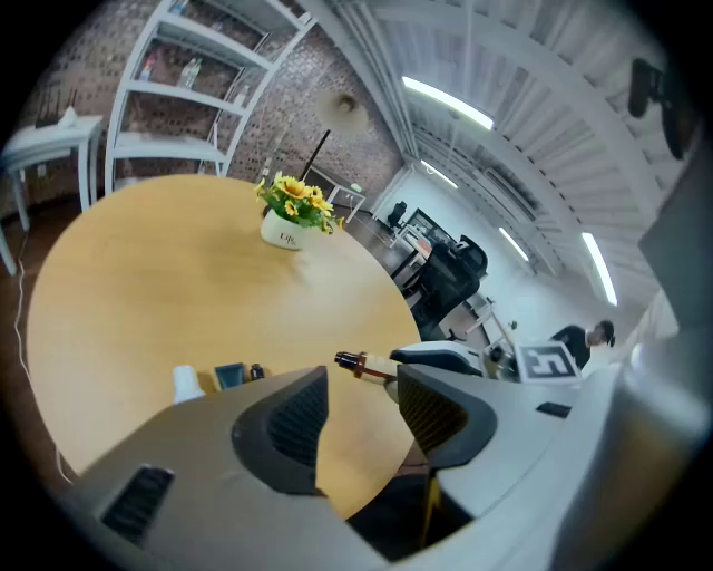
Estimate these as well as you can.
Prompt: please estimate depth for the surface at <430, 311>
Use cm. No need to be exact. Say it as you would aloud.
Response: One hundred fifteen centimetres.

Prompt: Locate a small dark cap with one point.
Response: <257, 371>

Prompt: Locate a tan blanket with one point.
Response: No tan blanket in view.

